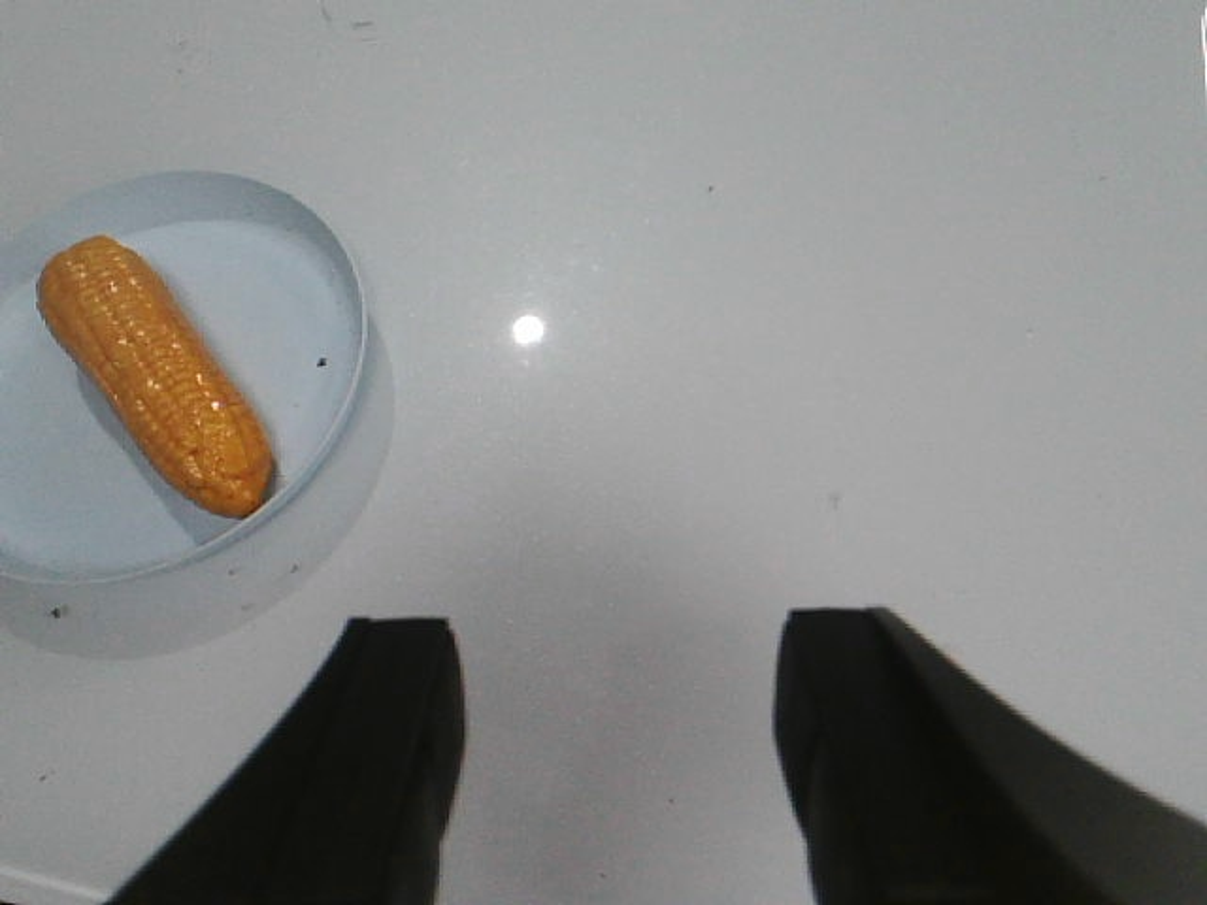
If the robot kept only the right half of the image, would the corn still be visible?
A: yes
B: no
B: no

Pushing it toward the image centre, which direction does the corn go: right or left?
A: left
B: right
B: right

